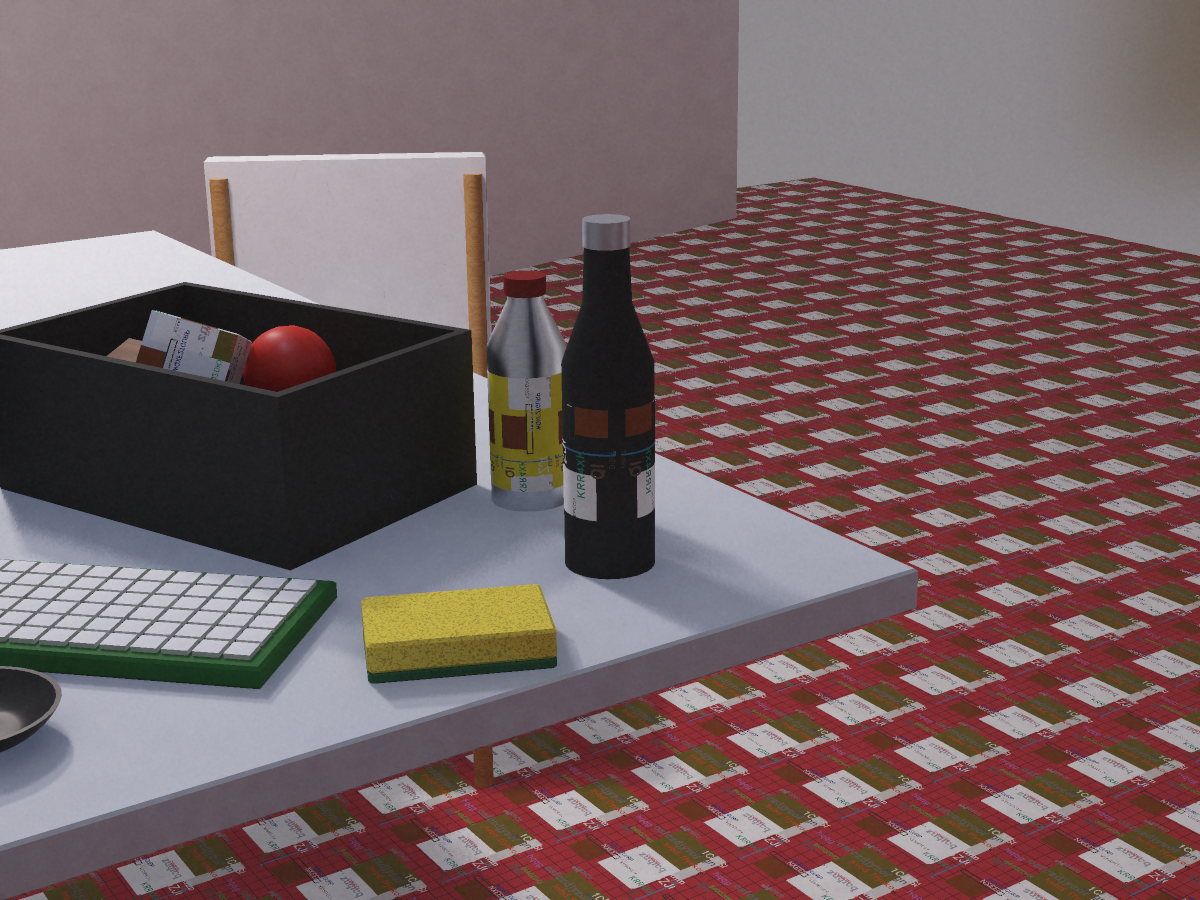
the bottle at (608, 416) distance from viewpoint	1.09 m
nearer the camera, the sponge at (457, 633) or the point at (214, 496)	the sponge at (457, 633)
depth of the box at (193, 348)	1.23 m
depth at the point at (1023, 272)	5.60 m
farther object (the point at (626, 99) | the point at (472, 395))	the point at (626, 99)
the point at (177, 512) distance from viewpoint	1.20 m
